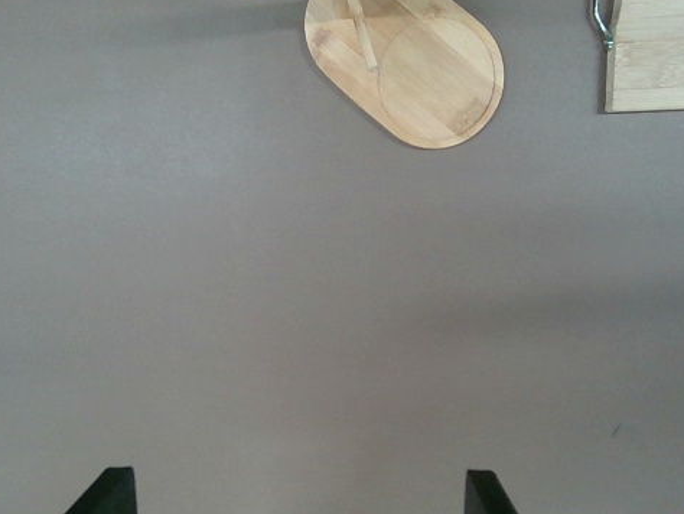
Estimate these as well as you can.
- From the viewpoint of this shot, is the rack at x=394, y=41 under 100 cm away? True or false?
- true
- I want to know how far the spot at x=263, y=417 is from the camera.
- 64.3 cm, roughly.
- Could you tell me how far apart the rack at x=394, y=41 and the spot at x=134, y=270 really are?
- roughly 36.9 cm
